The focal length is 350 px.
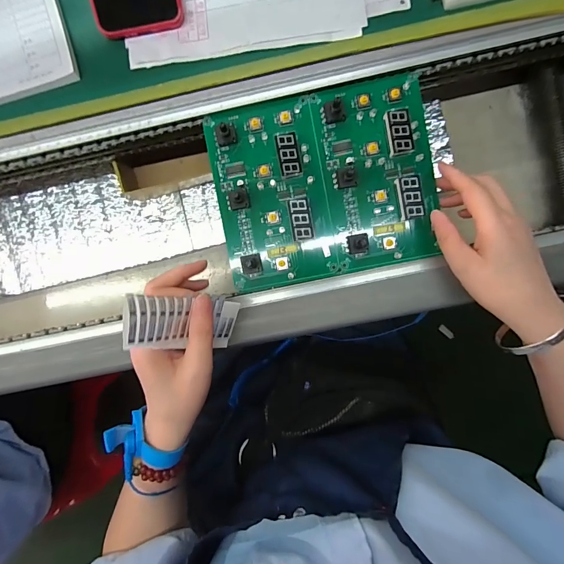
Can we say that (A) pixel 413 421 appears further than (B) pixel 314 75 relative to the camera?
Yes

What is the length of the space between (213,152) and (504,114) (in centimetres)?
34.7

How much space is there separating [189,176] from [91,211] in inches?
5.13

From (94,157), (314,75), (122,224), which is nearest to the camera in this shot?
(314,75)

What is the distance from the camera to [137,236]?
0.435m

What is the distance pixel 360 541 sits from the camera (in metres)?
0.234

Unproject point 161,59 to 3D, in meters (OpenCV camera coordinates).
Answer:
(-0.108, -0.200, 0.316)

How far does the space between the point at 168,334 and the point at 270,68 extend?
0.246 meters

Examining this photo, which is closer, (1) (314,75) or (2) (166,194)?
(1) (314,75)

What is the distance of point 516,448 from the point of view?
1.199 feet

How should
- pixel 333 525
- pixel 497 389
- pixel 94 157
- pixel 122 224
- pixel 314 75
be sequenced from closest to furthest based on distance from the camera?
1. pixel 333 525
2. pixel 314 75
3. pixel 94 157
4. pixel 497 389
5. pixel 122 224

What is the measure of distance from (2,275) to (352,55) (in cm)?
48.0

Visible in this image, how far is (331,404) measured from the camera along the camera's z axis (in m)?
0.426

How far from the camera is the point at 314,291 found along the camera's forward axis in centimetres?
32.8

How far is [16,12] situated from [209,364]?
35.8 cm

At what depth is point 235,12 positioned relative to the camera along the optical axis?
315 millimetres

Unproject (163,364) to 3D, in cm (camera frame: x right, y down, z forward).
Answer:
(-8.5, 5.9, 25.2)

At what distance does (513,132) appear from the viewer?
0.420 m

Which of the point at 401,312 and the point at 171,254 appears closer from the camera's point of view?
the point at 401,312

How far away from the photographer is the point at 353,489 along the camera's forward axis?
0.263m

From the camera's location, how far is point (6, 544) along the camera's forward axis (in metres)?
0.527

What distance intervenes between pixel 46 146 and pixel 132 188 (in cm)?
10.4

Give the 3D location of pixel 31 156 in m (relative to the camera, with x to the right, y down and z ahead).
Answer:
(-0.240, -0.120, 0.336)
